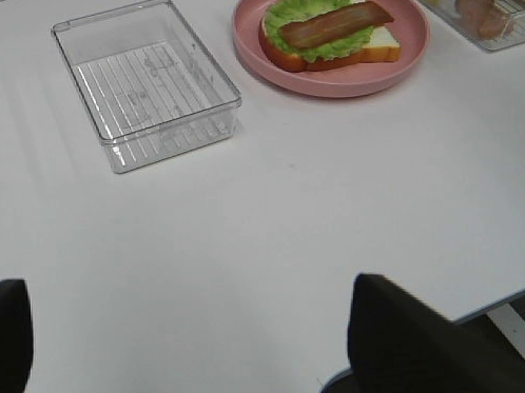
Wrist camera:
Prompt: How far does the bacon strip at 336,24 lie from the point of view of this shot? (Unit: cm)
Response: Somewhere near 55.7cm.

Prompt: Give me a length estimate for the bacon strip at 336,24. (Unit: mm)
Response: I make the bacon strip at 336,24 about 117mm.

